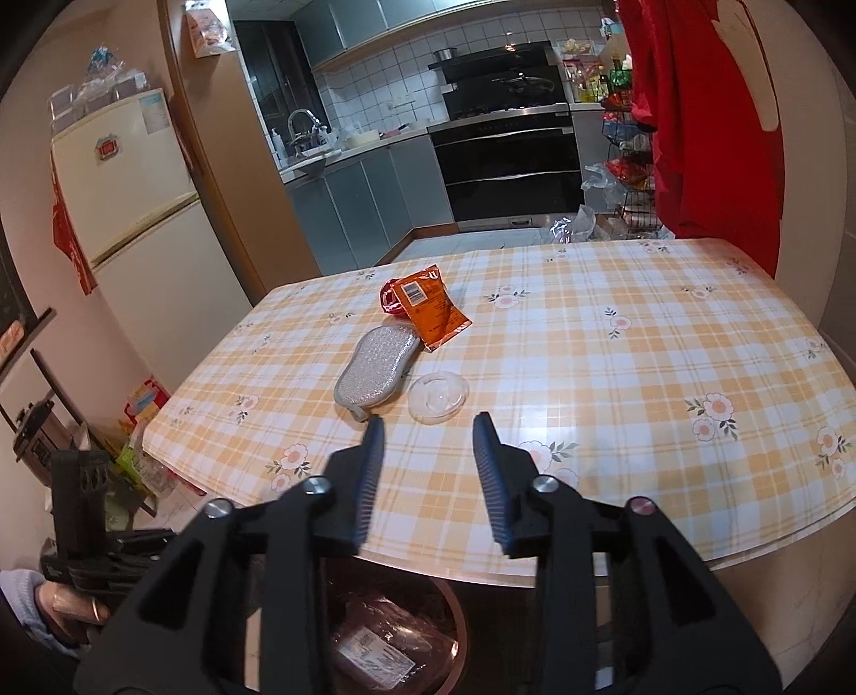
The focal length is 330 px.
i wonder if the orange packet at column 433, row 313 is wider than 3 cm yes
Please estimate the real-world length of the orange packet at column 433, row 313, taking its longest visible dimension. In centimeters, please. roughly 11.5 cm
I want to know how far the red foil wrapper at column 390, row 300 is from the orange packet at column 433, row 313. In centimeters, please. roughly 9.2 cm
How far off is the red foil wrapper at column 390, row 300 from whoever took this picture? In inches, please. roughly 20.6 in
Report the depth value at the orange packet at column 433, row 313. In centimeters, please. roughly 46.9 cm
